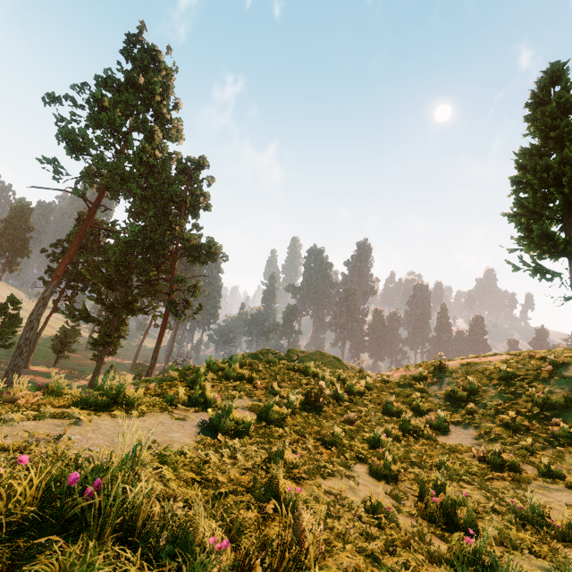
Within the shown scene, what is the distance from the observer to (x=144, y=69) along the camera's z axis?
32188 mm

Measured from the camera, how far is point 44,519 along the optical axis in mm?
1427

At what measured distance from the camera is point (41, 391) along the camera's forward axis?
18.6 feet

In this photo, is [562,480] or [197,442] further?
[562,480]

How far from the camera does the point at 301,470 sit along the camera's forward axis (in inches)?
145

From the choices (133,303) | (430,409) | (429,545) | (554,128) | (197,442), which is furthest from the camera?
(133,303)

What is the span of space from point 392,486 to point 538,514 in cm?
201

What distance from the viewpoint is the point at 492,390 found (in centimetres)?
1034

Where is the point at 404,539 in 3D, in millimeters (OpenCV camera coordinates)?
(1114, 2384, 2691)

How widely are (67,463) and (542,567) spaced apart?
4640mm

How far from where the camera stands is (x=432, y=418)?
8492mm

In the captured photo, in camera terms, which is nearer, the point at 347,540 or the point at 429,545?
the point at 347,540

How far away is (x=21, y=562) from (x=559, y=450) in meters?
9.83

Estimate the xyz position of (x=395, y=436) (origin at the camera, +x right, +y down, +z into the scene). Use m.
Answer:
(2.70, 3.72, 7.06)

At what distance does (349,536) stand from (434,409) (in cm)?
887

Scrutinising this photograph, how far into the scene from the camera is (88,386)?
37469 mm

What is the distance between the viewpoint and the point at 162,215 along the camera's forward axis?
31.5 m

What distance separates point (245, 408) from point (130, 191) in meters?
30.3

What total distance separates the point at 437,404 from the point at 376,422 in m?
3.67

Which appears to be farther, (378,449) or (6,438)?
(378,449)

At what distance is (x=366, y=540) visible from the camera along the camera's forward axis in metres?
2.55

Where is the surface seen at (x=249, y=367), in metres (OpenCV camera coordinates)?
(-1.38, 3.12, 10.92)

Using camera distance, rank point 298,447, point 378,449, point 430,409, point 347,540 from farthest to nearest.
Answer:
1. point 430,409
2. point 378,449
3. point 298,447
4. point 347,540
